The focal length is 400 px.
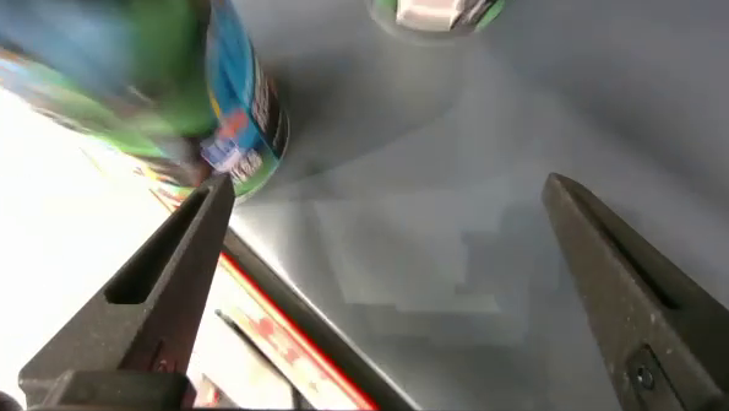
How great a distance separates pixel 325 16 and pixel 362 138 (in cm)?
7.4

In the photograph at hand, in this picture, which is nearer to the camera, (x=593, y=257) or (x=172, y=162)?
(x=593, y=257)

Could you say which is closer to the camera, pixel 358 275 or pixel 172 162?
pixel 172 162

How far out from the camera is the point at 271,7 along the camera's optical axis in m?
0.208

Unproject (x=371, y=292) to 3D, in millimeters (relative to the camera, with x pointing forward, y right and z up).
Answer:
(159, 3, -34)

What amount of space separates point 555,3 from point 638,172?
90 mm

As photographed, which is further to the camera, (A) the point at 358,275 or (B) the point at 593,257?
(A) the point at 358,275

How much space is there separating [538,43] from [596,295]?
136 mm

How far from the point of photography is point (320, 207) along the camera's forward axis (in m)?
0.169

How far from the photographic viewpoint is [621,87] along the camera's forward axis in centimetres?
18.5

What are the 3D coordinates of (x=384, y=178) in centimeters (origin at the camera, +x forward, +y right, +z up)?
(17.3, 0.8, 1.1)

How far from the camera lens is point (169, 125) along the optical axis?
115 millimetres

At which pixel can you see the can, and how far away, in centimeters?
(251, 113), 14.4 centimeters

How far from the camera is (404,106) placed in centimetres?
18.4

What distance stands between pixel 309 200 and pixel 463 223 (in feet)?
0.211

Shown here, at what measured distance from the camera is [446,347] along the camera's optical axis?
0.152 metres

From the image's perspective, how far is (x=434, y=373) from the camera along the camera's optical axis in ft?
0.491

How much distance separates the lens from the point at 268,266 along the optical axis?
0.537 feet
